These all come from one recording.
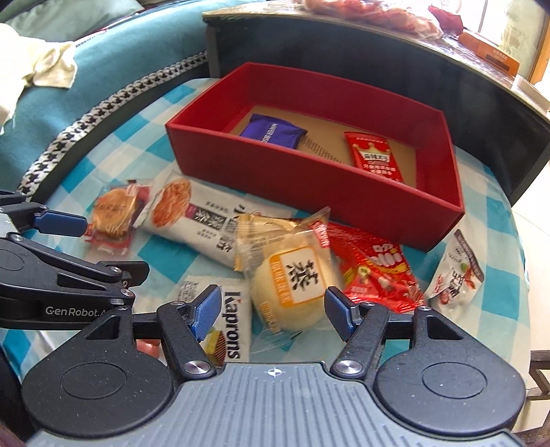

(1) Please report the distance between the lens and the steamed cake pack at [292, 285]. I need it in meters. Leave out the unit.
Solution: 0.163
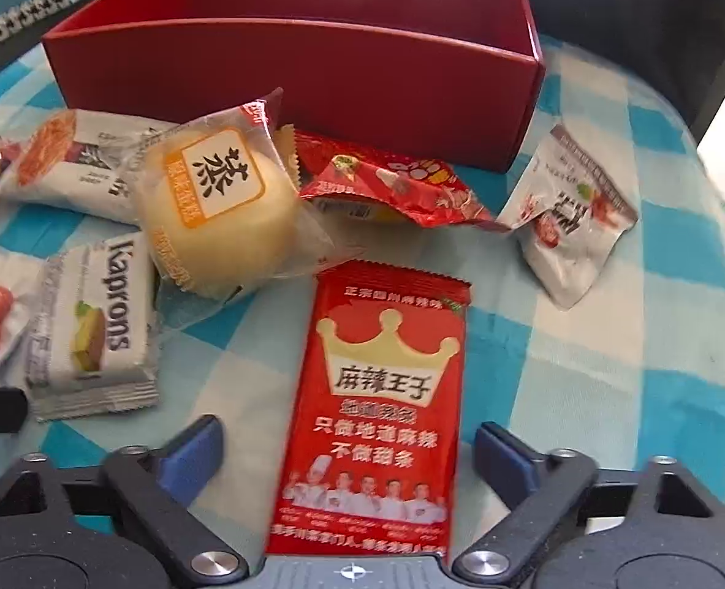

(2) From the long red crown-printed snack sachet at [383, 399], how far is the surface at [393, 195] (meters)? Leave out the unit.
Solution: 0.071
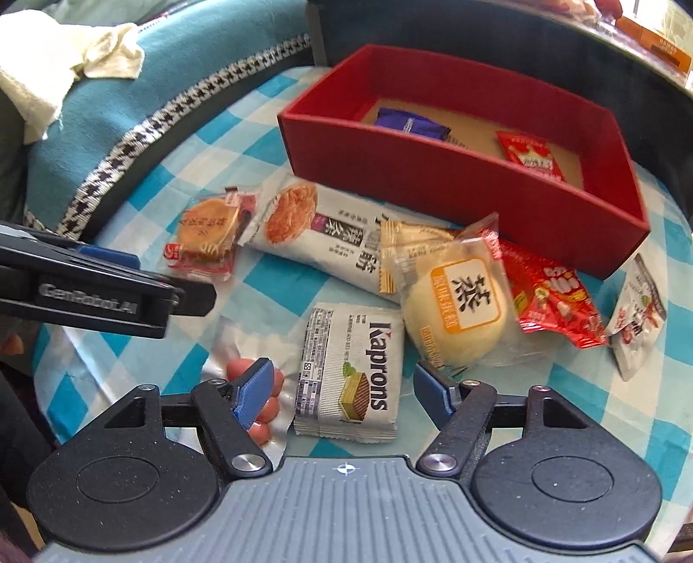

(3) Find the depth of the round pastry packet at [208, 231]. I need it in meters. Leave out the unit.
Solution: 0.224
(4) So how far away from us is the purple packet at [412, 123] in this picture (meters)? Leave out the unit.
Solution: 0.275
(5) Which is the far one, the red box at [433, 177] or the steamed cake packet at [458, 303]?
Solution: red box
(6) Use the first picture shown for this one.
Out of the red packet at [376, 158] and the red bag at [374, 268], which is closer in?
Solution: red bag
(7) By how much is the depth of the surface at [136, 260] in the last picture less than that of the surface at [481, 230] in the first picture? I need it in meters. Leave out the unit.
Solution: 0.046
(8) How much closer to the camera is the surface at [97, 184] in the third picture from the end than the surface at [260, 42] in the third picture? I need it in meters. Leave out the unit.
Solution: 0.060
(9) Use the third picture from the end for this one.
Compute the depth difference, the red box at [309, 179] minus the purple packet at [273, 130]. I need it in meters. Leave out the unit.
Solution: -0.083
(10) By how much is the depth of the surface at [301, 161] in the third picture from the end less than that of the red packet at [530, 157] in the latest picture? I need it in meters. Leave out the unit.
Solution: 0.055
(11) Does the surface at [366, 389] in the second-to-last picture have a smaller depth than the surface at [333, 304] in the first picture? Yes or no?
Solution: No.
